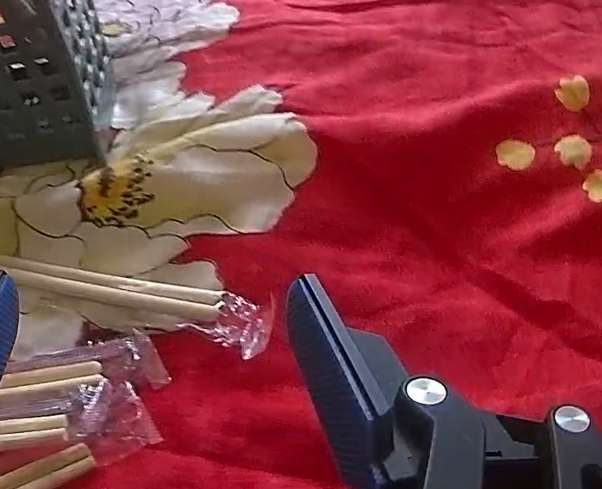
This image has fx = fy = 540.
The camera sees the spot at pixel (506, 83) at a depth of 9 in.
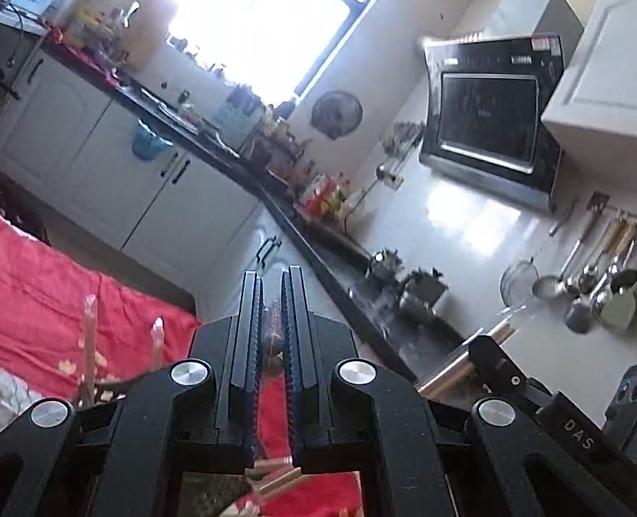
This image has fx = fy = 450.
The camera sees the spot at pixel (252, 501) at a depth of 18 in.
